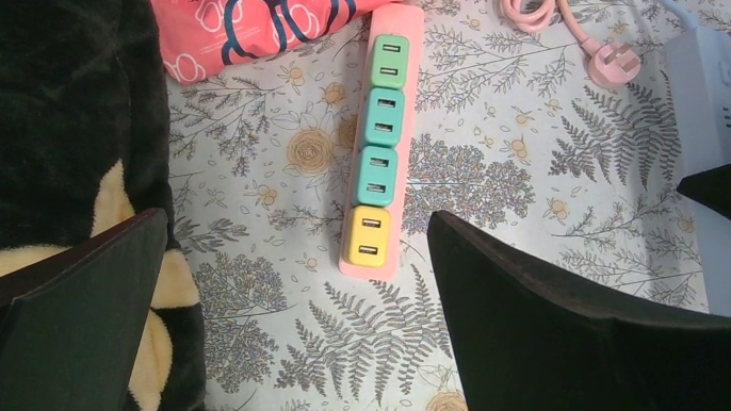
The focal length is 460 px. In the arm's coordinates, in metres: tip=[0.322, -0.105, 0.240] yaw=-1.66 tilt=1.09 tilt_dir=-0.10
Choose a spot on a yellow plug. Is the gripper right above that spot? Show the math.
Yellow plug: at (370, 227)
Spot straight below the gripper: (299, 245)
Gap right in the image ≈ 0.047 m
Gap up in the image ≈ 0.009 m
Image right, in the arm's axes = (cos(yaw), sin(yaw)) = (cos(-1.66), sin(-1.66)) = (-0.089, -0.996)
Image up, in the arm's axes = (-sin(yaw), cos(yaw)) = (0.996, -0.089)
Move = gap right × image right + gap up × image up = 0.047 × (-0.089, -0.996) + 0.009 × (0.996, -0.089) = (0.005, -0.048) m
Target = tip + move = (0.322, -0.105) + (0.005, -0.048) = (0.327, -0.153) m
Length of the move = √(0.005² + (-0.048)²) = 0.048 m
Lined up (within 0.02 m)? 0.048 ≥ 0.02, so no
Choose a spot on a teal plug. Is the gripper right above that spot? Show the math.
Teal plug: at (376, 179)
Spot straight below the gripper: (299, 245)
Gap right in the image ≈ 0.052 m
Gap up in the image ≈ 0.042 m
Image right, in the arm's axes = (cos(yaw), sin(yaw)) = (cos(-1.66), sin(-1.66)) = (-0.089, -0.996)
Image up, in the arm's axes = (-sin(yaw), cos(yaw)) = (0.996, -0.089)
Move = gap right × image right + gap up × image up = 0.052 × (-0.089, -0.996) + 0.042 × (0.996, -0.089) = (0.037, -0.056) m
Target = tip + move = (0.322, -0.105) + (0.037, -0.056) = (0.359, -0.161) m
Length of the move = √(0.037² + (-0.056)²) = 0.067 m
Lined up (within 0.02 m)? 0.067 ≥ 0.02, so no
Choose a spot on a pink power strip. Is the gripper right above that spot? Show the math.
Pink power strip: at (398, 19)
Spot straight below the gripper: (299, 245)
Gap right in the image ≈ 0.083 m
Gap up in the image ≈ 0.185 m
Image right, in the arm's axes = (cos(yaw), sin(yaw)) = (cos(-1.66), sin(-1.66)) = (-0.089, -0.996)
Image up, in the arm's axes = (-sin(yaw), cos(yaw)) = (0.996, -0.089)
Move = gap right × image right + gap up × image up = 0.083 × (-0.089, -0.996) + 0.185 × (0.996, -0.089) = (0.177, -0.099) m
Target = tip + move = (0.322, -0.105) + (0.177, -0.099) = (0.499, -0.204) m
Length of the move = √(0.177² + (-0.099)²) = 0.203 m
Lined up (within 0.02 m)? 0.203 ≥ 0.02, so no
